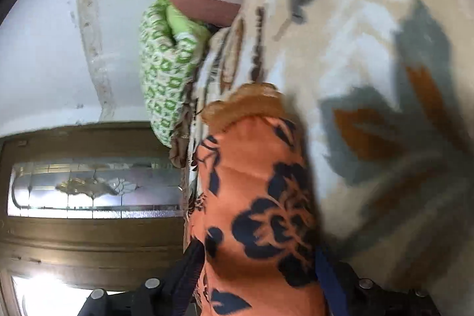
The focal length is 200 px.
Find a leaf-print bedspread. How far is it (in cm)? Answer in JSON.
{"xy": [390, 56], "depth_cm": 7.3}
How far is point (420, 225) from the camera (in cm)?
6.7
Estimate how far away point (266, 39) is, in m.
0.196
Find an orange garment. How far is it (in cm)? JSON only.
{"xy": [260, 294], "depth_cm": 9.8}
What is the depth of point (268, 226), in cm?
10.6
